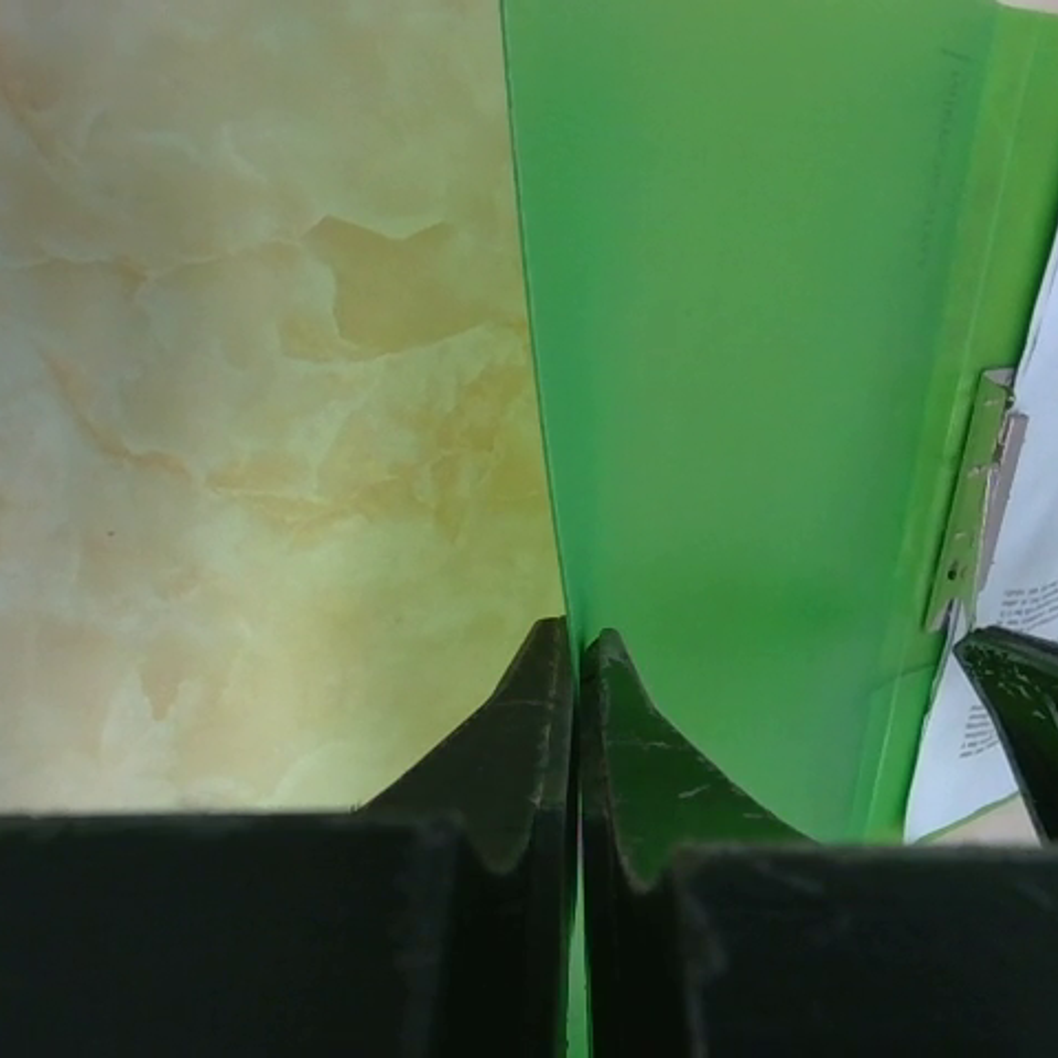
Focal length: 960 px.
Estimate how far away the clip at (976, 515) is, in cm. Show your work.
True size ≈ 9.4 cm
Opposite edges: (953, 626), (1008, 371)
Size in pixels = √((1008 - 953)² + (626 - 371)²) = 261 px
Distance from the camera = focal length · true size / size in pixels = 960 · 9.4 / 261 = 34.6 cm
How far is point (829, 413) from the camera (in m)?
0.282
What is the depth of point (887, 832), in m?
0.383
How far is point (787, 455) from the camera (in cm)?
27.8
